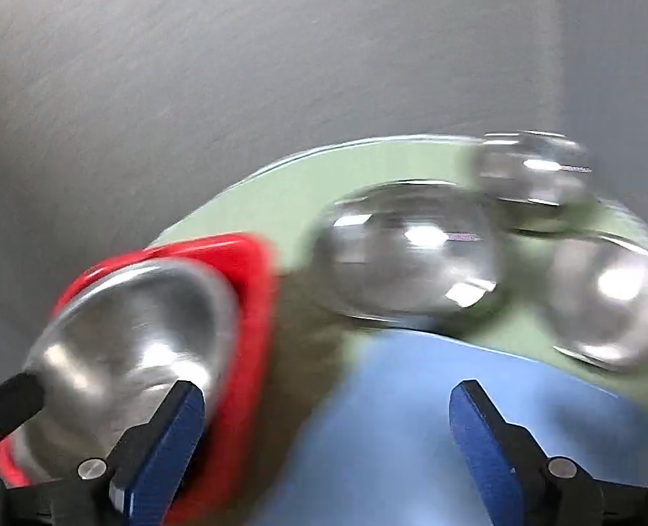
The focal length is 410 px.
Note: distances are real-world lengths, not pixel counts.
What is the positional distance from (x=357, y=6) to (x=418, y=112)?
0.358 meters

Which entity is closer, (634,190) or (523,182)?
(523,182)

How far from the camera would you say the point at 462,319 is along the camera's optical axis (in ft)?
0.892

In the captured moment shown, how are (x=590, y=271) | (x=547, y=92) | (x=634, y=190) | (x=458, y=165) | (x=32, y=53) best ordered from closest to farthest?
(x=590, y=271)
(x=458, y=165)
(x=32, y=53)
(x=634, y=190)
(x=547, y=92)

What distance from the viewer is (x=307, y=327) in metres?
0.308

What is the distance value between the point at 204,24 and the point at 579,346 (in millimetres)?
1020

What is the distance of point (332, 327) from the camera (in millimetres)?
303

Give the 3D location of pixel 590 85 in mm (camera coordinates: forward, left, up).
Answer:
(975, -818, 562)

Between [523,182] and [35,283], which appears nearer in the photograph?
[523,182]

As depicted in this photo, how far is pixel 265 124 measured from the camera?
1.067m

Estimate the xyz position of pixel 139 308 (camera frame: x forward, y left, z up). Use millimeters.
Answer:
(295, 144, -34)

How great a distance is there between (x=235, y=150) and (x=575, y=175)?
95.7cm

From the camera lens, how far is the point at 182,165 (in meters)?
1.103

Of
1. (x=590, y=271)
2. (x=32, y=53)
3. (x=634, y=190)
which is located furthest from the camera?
(x=634, y=190)

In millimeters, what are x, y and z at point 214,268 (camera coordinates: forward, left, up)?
(295, 81, -4)

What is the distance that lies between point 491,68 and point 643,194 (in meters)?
0.576

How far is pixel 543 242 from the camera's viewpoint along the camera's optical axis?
1.019 feet

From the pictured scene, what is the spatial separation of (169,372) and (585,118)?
4.494 feet

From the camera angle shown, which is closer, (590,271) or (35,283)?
(590,271)

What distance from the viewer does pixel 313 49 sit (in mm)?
947

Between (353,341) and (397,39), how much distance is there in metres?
0.941

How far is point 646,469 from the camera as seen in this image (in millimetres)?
156

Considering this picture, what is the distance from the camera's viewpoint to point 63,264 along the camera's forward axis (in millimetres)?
1244
